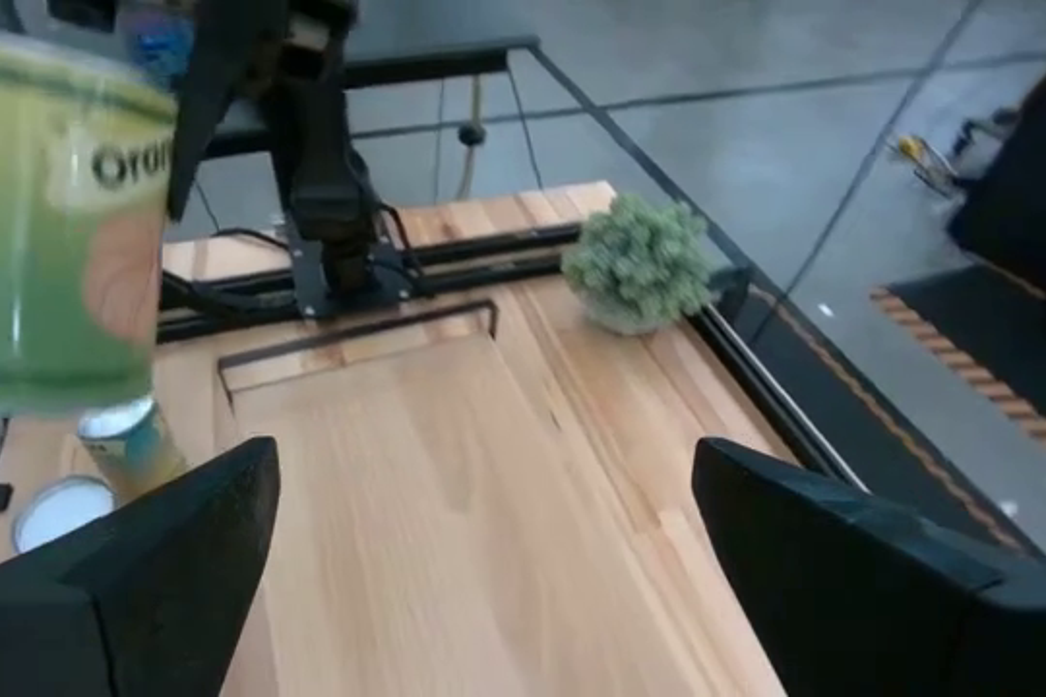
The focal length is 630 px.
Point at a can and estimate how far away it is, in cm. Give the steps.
Location: (47, 119)
Edge pixels: (37, 410), (51, 45)
Apparent size = √((51 - 37)² + (410 - 45)²) = 365 px
Physical size ≈ 9.8 cm
Distance = focal length × physical size / apparent size = 630 × 9.8 / 365 = 16.9 cm
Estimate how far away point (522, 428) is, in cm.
42.4
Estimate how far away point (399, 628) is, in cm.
32.9
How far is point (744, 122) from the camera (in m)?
2.986
